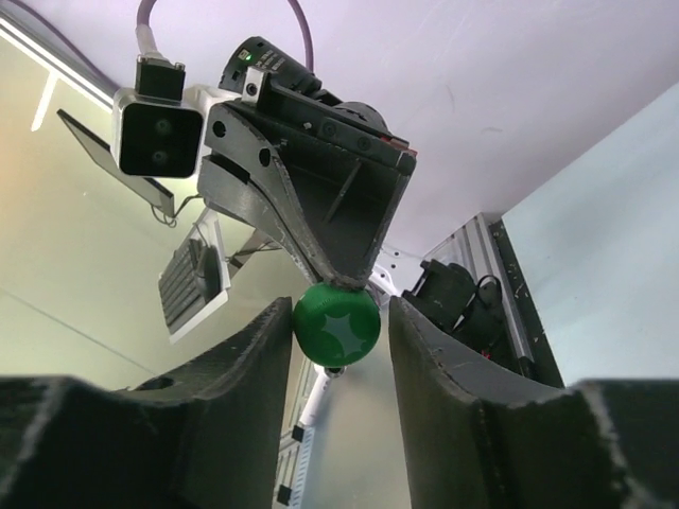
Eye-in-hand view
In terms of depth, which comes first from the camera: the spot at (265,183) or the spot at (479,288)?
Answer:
the spot at (265,183)
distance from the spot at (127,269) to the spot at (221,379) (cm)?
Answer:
113.5 cm
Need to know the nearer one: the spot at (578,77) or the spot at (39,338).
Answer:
the spot at (578,77)
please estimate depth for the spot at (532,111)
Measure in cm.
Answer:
69.7 cm
